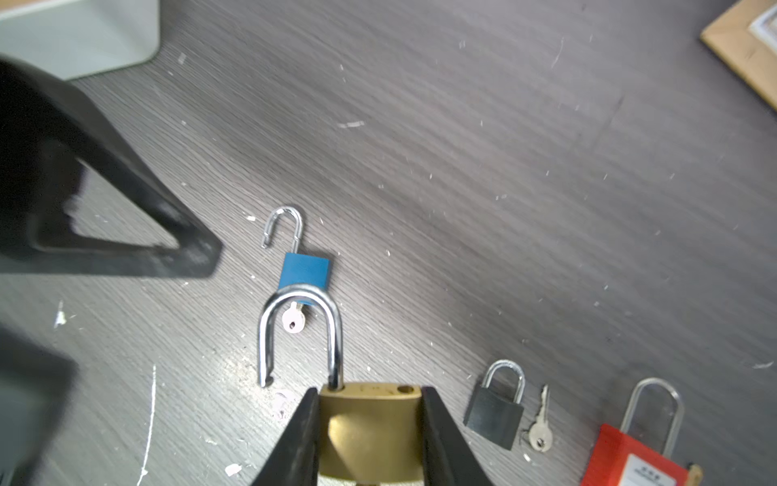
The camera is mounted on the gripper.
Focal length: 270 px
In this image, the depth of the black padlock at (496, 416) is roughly 7.1 inches.
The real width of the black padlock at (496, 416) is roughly 1.4 inches.
